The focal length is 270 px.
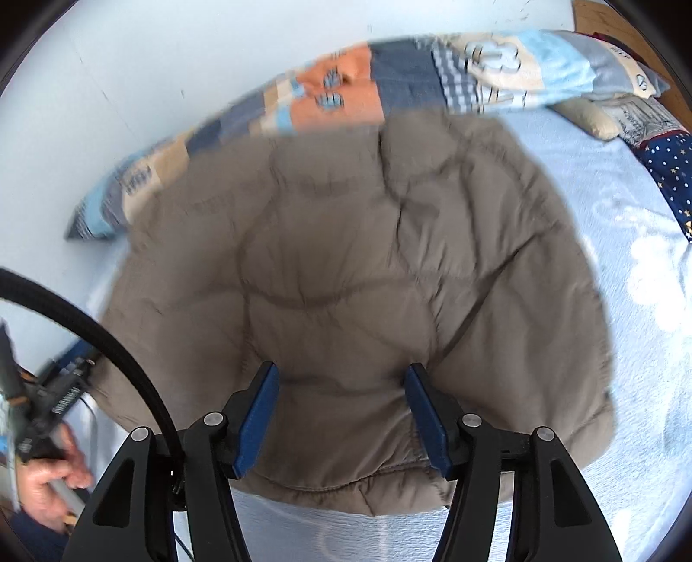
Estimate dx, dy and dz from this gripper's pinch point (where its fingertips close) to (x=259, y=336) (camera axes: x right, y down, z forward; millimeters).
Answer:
(-43, -17, 3)

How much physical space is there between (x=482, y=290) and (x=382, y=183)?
0.337 ft

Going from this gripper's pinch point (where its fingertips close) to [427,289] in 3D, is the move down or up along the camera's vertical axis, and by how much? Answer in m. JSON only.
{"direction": "up", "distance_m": 0.041}

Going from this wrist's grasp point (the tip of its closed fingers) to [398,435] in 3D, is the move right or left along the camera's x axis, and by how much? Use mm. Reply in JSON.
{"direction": "right", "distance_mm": 25}

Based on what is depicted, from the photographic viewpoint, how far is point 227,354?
0.134 m

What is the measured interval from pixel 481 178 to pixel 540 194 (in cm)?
4.5

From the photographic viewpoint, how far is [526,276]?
11.2cm

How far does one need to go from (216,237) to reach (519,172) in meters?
0.223

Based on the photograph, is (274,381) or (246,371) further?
(246,371)

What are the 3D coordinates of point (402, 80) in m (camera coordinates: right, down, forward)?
(0.113, -0.395, 0.352)

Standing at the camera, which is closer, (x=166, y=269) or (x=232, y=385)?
(x=232, y=385)

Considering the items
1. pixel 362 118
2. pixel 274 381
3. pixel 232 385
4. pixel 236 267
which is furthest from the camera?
pixel 362 118

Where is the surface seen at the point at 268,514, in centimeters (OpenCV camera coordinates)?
(-5.9, 17.6, 15.8)

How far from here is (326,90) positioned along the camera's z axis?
1.301 feet

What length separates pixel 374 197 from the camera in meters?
0.160

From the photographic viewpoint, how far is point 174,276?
6.51 inches

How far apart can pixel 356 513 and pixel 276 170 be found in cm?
23.8

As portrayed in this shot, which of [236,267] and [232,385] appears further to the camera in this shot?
[236,267]

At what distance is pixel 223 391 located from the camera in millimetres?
126

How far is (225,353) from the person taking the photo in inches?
5.27

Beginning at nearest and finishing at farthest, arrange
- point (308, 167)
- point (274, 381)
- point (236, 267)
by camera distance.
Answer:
1. point (274, 381)
2. point (236, 267)
3. point (308, 167)

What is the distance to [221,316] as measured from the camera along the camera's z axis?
0.466 ft

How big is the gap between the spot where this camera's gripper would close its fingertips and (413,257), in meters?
0.069

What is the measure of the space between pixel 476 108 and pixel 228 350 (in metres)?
0.547

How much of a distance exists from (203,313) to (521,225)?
7.78 inches

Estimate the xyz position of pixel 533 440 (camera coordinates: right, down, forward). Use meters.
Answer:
(0.058, 0.043, 0.056)

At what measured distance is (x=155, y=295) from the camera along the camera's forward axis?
0.168 meters
